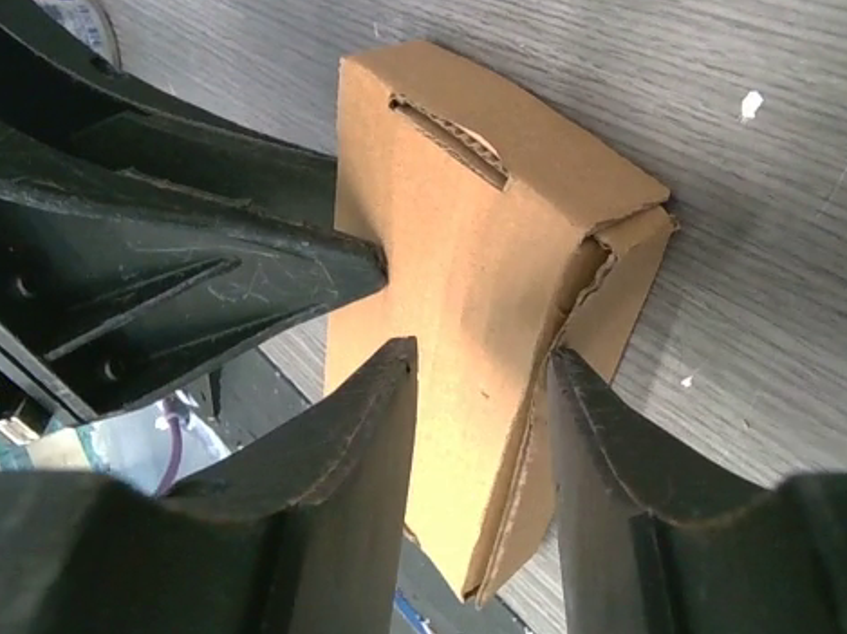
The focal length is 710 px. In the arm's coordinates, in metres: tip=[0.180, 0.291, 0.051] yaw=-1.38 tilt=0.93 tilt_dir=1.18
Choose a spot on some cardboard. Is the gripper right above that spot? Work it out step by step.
Cardboard: at (522, 235)
Spot straight below the gripper: (497, 349)
Error right in the picture ≈ 0.006 m
Error up in the picture ≈ 0.028 m
Picture right, in the arm's axes = (cos(yaw), sin(yaw)) = (cos(-1.38), sin(-1.38)) = (0.190, -0.982)
Picture up, in the arm's axes = (-sin(yaw), cos(yaw)) = (0.982, 0.190)
Move = error right × picture right + error up × picture up = 0.006 × (0.190, -0.982) + 0.028 × (0.982, 0.190) = (0.029, -0.001) m
Goal = tip + move = (0.180, 0.291) + (0.029, -0.001) = (0.209, 0.290) m
Distance to move = √(0.029² + (-0.001)²) = 0.029 m
Lined up (within 0.02 m)? 0.029 ≥ 0.02, so no
